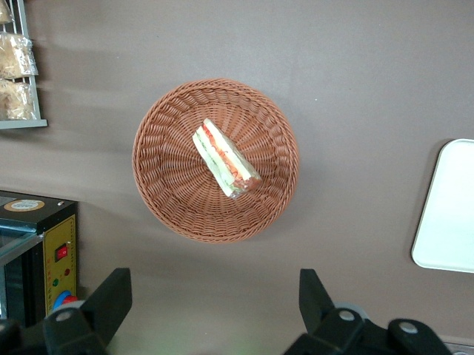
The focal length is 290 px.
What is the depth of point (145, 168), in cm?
52.4
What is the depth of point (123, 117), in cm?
54.2
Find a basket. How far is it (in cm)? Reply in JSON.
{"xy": [178, 188], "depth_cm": 55.9}
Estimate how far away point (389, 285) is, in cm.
60.8
